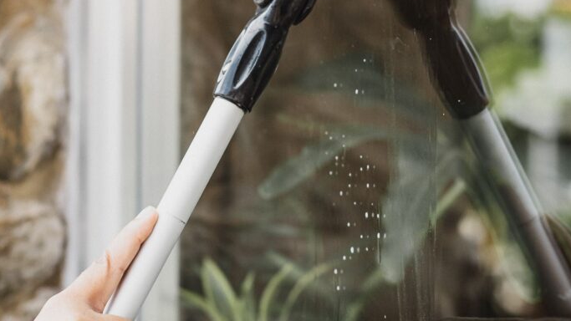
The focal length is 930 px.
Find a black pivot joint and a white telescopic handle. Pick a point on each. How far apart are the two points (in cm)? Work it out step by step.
Black pivot joint: at (272, 24), depth ~ 65.5 cm
White telescopic handle: at (176, 206), depth ~ 65.0 cm
Difference in the image plane ~ 14.3 cm
Depth difference = 65.5 - 65.0 = 0.5 cm
Total distance = sqrt(difference in the image plane**2 + depth difference**2) = sqrt(14.3**2 + 0.5**2) = 14.3 cm
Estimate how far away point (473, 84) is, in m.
0.61
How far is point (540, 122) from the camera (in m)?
0.57
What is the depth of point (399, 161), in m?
0.68
